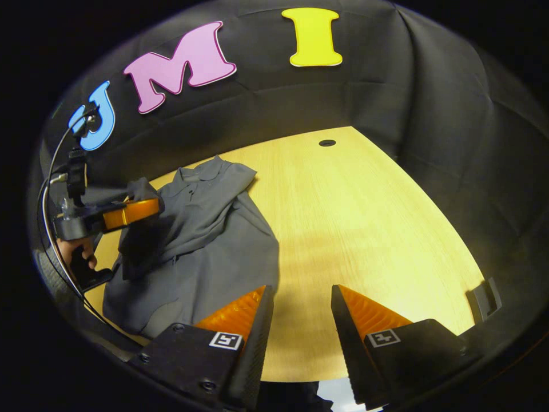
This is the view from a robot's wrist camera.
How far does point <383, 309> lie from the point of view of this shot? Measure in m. 0.085 meters
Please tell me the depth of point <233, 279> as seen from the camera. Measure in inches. 10.7 inches
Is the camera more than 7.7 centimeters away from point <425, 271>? yes
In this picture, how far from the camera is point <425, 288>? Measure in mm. 169 millimeters
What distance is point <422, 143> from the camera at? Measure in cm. 44.9 centimeters
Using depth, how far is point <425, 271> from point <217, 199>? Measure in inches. 16.6 inches
